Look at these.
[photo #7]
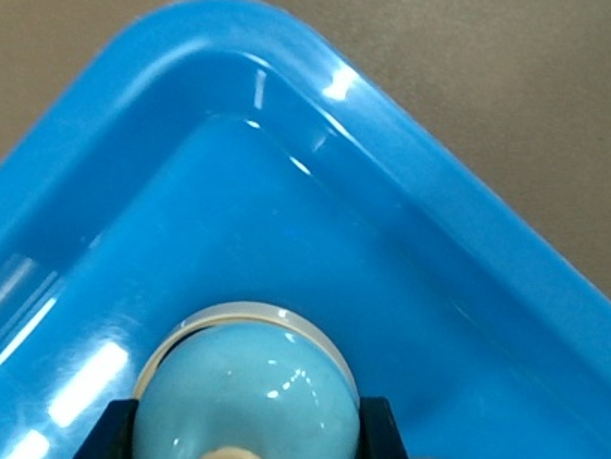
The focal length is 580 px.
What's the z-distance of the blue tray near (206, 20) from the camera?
~13.6 cm.

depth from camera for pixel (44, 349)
~17.0 cm.

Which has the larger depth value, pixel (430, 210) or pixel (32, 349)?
Pixel (32, 349).

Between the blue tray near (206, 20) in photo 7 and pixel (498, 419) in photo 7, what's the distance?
~13.6 cm.

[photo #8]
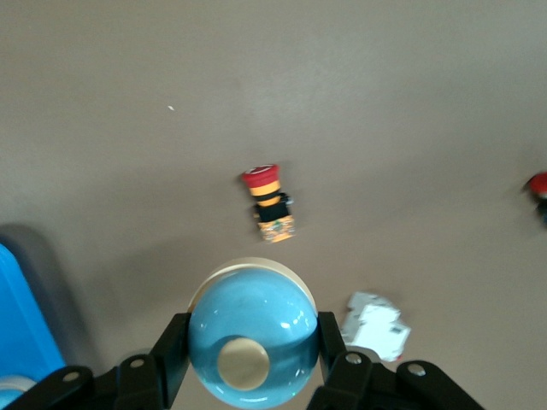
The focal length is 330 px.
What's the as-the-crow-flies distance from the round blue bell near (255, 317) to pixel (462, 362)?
~45.5 cm.

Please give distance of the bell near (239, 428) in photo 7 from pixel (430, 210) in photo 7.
~6.7 cm.

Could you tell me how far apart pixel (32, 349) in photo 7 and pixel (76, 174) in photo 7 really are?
~6.3 cm.

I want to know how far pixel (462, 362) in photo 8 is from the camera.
~45.6 cm.

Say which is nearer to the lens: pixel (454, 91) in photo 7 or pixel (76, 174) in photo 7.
Pixel (76, 174) in photo 7.

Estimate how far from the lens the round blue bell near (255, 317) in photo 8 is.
~13.3 cm.

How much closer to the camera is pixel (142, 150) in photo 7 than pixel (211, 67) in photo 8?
17.8 cm.

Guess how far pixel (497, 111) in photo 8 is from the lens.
~39.3 cm.

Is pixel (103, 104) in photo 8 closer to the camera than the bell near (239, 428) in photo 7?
No.

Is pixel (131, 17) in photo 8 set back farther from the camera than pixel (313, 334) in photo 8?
Yes.

